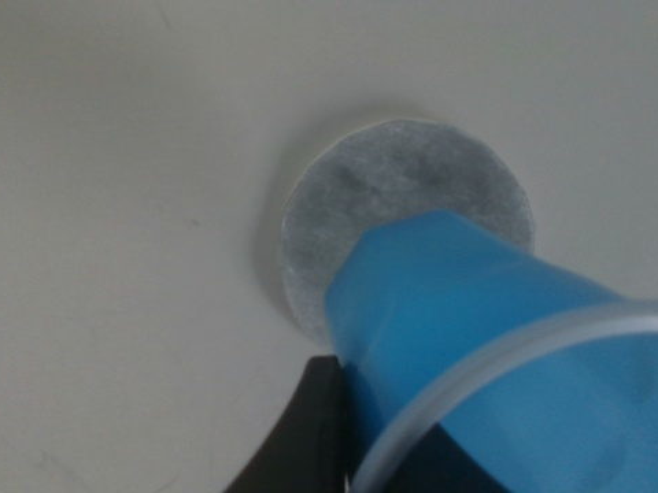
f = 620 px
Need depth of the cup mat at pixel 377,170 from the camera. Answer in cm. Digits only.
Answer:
20.8
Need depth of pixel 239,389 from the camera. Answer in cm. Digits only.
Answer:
22.4
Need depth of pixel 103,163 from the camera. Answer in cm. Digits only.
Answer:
20.7
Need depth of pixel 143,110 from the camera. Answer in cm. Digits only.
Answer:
20.6
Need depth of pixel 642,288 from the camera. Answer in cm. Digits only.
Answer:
23.0
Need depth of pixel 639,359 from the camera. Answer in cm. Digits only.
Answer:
18.3
